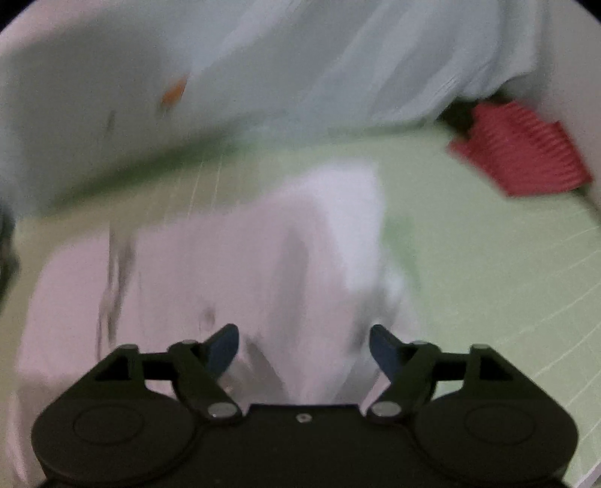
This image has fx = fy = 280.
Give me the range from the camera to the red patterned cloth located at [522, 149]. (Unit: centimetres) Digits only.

35.3

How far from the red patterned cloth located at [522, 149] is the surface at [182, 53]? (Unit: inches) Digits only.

22.2

